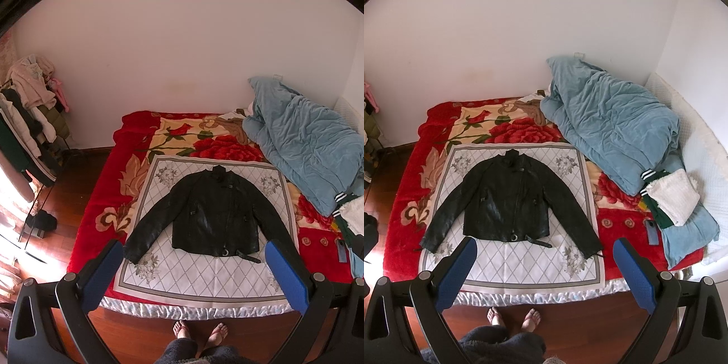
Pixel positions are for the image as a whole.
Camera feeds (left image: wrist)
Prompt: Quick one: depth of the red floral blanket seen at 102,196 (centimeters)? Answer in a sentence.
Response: The distance between the lens and the red floral blanket seen at 102,196 is 95.2 centimeters.

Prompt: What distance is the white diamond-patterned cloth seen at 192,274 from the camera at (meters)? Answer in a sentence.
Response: The distance between the lens and the white diamond-patterned cloth seen at 192,274 is 0.661 meters.

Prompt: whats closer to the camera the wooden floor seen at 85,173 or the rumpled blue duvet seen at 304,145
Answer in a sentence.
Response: For the wooden floor seen at 85,173 versus the rumpled blue duvet seen at 304,145, closer to the camera is the rumpled blue duvet.

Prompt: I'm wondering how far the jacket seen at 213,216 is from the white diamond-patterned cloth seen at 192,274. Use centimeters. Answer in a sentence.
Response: As the crow flies, the white diamond-patterned cloth seen at 192,274 to the jacket seen at 213,216 is 30.8 centimeters.

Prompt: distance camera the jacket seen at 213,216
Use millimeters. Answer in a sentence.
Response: The distance between the lens and the jacket seen at 213,216 is 835 millimeters.

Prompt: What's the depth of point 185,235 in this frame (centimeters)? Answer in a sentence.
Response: The distance between the lens and point 185,235 is 78.1 centimeters.

